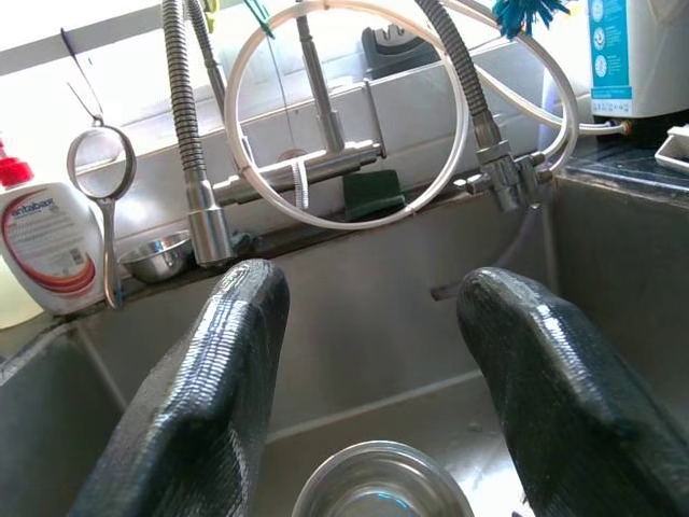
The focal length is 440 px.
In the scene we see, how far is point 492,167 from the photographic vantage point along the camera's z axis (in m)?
0.329

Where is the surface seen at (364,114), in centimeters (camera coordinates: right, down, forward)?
(1.7, -14.7, 45.2)

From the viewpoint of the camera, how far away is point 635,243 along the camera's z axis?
13.52 inches

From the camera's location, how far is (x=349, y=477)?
1.259ft

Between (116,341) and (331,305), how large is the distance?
23.4 cm

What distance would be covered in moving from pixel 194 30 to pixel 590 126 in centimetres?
40.1

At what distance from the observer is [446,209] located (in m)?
0.454

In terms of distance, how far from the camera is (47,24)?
443 millimetres

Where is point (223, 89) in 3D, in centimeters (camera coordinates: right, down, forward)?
(-12.2, -16.2, 42.3)

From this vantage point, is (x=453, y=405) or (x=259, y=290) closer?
(x=259, y=290)

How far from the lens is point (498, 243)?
478 millimetres

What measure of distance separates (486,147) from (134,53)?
405mm

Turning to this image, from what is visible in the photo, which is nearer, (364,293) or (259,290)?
(259,290)

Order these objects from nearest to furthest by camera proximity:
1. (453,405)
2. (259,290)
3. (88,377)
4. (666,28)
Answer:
(259,290), (666,28), (88,377), (453,405)

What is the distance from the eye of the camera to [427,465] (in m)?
0.369

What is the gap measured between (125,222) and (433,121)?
36.2cm

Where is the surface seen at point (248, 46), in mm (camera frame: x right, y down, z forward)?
(-95, -198, 409)

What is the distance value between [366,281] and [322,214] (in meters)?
0.090

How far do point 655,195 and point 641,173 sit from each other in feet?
0.123

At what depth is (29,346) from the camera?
0.401 metres

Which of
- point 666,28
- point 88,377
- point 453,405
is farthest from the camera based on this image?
point 453,405

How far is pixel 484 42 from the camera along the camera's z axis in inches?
18.72

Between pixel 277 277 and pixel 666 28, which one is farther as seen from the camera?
pixel 666 28
